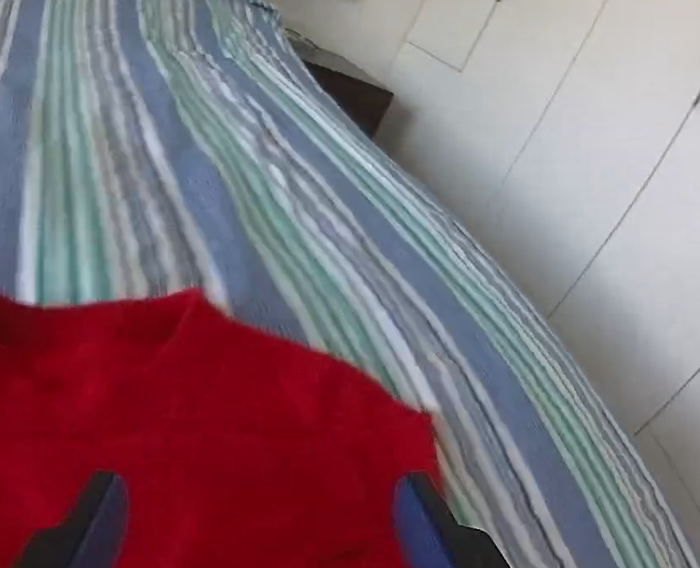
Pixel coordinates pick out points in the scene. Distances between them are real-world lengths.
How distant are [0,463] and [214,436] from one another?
0.112 m

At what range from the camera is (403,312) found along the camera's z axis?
46.2 cm

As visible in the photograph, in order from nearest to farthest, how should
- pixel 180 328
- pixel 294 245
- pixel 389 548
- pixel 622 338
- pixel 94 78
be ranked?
pixel 389 548 < pixel 180 328 < pixel 294 245 < pixel 94 78 < pixel 622 338

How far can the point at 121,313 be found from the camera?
0.301 metres

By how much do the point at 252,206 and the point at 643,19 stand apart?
50.24 inches

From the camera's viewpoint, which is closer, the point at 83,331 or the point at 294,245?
the point at 83,331

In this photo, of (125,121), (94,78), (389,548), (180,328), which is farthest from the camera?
(94,78)

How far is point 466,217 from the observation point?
1.609m

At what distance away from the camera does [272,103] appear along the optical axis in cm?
81.2

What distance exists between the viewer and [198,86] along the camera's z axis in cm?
76.0

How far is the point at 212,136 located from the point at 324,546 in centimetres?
51.1

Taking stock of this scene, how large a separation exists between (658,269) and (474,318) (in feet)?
2.852

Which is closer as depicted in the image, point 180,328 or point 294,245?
point 180,328

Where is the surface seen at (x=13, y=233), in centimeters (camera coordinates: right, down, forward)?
(-23.8, -4.3, 31.5)

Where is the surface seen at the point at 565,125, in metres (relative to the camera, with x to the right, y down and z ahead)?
(0.617, -0.450, 1.332)

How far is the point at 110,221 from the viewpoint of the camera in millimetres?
376

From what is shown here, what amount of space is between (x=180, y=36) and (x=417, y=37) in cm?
110.9

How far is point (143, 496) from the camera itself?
21.2 centimetres

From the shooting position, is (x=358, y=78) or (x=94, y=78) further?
(x=358, y=78)

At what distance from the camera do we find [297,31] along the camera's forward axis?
166.9 cm

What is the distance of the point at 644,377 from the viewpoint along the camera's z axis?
111.2 centimetres

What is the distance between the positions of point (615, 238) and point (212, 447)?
123.4cm

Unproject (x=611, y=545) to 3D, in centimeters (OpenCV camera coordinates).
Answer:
(23.5, 21.0, 36.3)
